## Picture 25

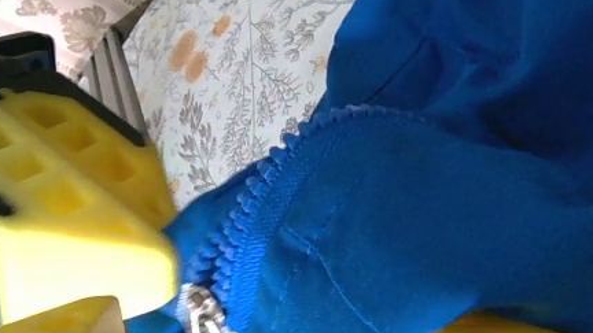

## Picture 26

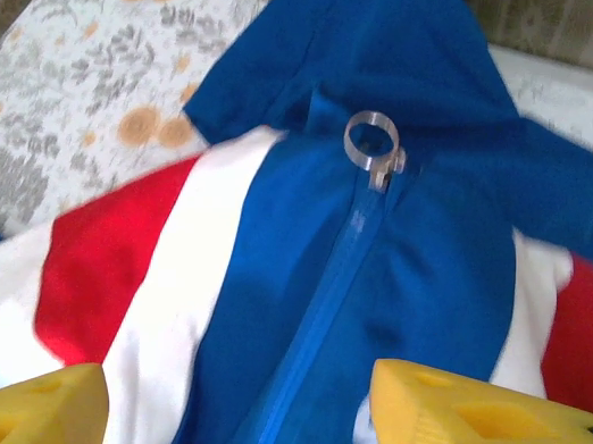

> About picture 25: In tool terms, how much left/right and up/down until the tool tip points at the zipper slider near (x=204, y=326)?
1.0 cm left, 1.1 cm down
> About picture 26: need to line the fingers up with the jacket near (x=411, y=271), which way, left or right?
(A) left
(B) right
(B)
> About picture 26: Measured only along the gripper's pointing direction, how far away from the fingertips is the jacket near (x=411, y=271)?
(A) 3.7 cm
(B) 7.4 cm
(B)
